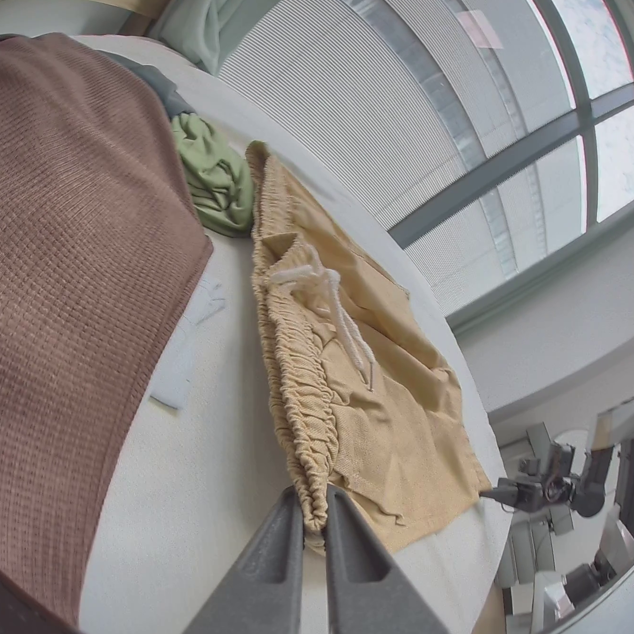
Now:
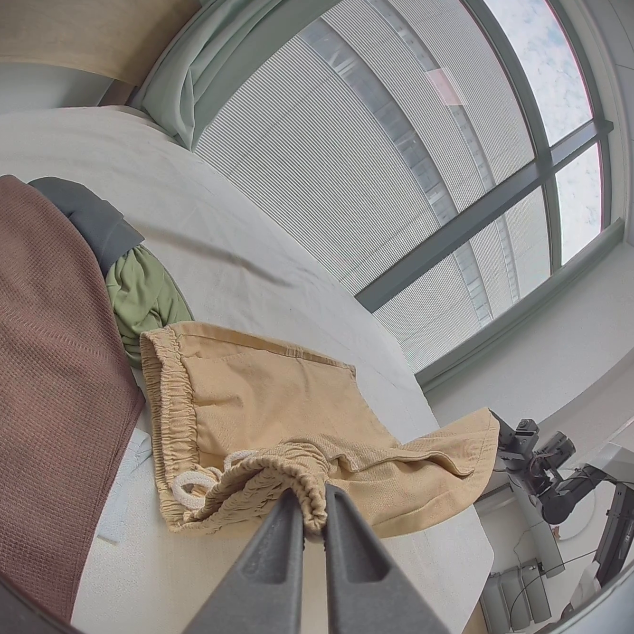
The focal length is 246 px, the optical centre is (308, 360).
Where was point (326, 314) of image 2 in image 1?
[362, 241]
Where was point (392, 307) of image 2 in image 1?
[416, 251]
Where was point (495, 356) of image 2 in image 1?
[517, 311]
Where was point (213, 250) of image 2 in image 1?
hidden
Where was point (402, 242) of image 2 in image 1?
[430, 184]
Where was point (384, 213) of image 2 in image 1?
[413, 152]
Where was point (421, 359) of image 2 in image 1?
[442, 309]
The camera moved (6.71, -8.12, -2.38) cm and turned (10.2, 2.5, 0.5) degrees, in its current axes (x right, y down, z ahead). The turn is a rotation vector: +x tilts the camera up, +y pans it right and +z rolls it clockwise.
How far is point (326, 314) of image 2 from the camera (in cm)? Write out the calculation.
In image 1: (362, 241)
Lens distortion: too large to triangulate
Depth by eye: about 72.6 cm
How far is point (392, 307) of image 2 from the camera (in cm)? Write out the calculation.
In image 1: (416, 251)
Lens distortion: too large to triangulate
Depth by eye: about 156.8 cm
